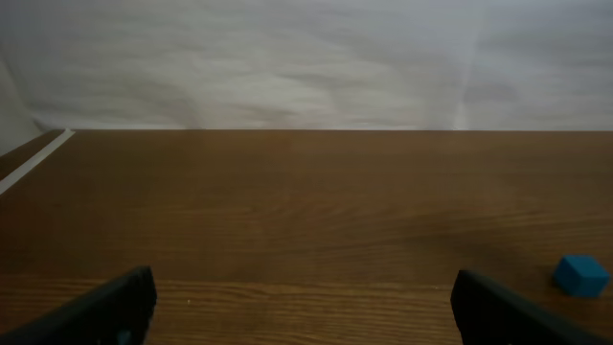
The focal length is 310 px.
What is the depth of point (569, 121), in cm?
59.9
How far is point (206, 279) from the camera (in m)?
0.315
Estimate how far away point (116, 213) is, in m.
0.412
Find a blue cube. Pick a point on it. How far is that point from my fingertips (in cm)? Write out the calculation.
Where the fingertips would meet: at (300, 288), depth ~ 9.6 cm
Blue cube: at (581, 274), depth ~ 27.9 cm
Forward = object depth - fingertip depth = 27.9 - 9.6 = 18.3 cm
Right of the fingertips ~ 25.5 cm
Down from the fingertips ~ 5.6 cm
Total distance = sqrt(forward**2 + right**2 + down**2) = sqrt(18.3**2 + 25.5**2 + 5.6**2) = 31.9 cm
